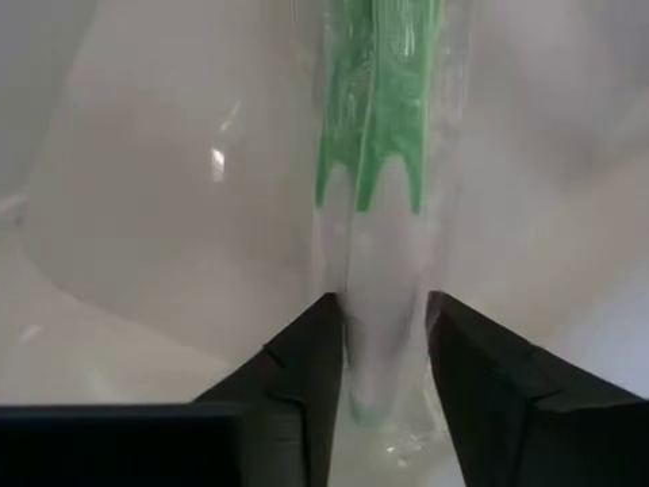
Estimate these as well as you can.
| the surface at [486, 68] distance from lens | 10.7 cm |
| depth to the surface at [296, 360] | 7.0 cm |
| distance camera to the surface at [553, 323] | 13.6 cm |
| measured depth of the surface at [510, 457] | 6.4 cm |
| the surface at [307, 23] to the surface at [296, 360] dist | 7.5 cm |
